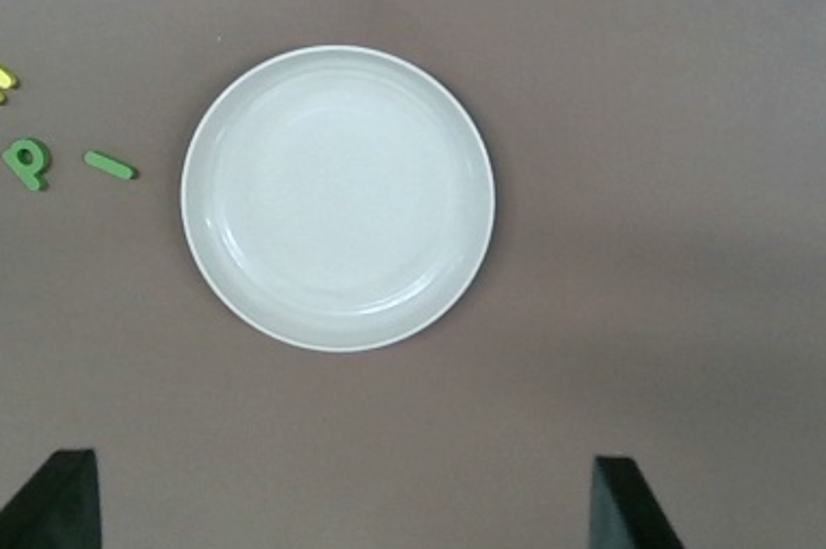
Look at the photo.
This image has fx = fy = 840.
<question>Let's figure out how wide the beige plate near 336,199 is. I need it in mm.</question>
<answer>201 millimeters</answer>
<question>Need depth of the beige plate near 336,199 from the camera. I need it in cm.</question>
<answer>55.1 centimeters</answer>
